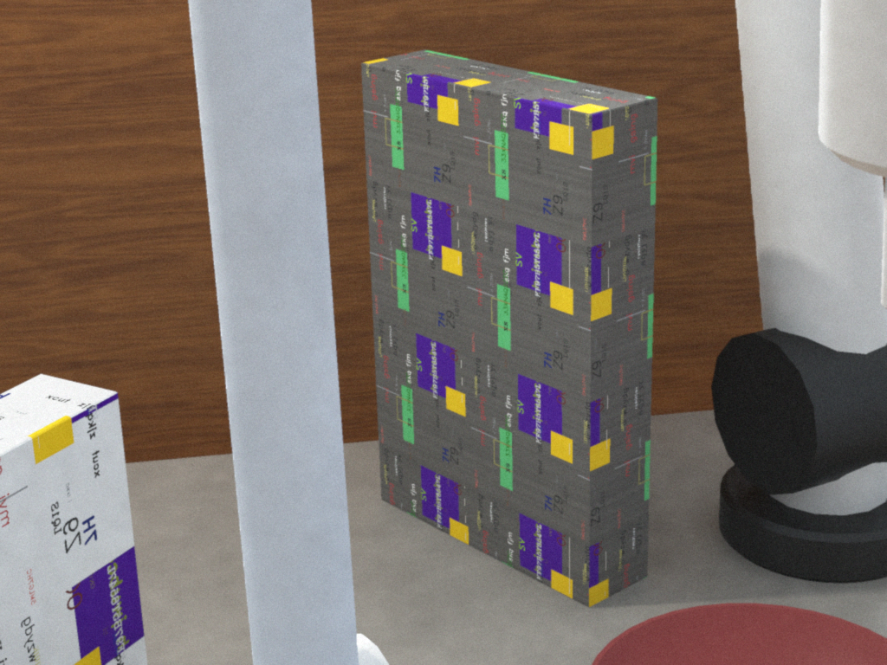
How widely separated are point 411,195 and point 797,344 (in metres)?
0.26

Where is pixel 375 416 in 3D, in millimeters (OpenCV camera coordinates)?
(-55, 68, 1310)

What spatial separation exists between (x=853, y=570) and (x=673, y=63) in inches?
16.87

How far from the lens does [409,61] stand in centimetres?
102.7

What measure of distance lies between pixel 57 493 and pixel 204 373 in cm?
44.0

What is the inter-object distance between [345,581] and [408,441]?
17.59 inches

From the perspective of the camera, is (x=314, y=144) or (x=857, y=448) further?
(x=857, y=448)

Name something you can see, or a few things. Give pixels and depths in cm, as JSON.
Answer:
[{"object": "box", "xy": [514, 312], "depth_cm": 98.0}]

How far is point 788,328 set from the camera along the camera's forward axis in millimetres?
1009

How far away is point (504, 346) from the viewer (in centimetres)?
99.6

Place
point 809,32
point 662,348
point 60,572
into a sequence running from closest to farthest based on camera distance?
1. point 60,572
2. point 809,32
3. point 662,348

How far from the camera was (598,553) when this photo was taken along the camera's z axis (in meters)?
0.99

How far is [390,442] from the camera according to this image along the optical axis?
1.12m

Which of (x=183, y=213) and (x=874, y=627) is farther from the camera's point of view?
(x=183, y=213)

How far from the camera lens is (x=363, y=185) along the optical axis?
1.24m

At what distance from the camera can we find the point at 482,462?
104.4 centimetres

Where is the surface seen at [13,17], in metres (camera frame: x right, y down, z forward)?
(-0.305, -0.224, 1.155)

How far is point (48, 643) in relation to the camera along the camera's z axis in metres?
0.85
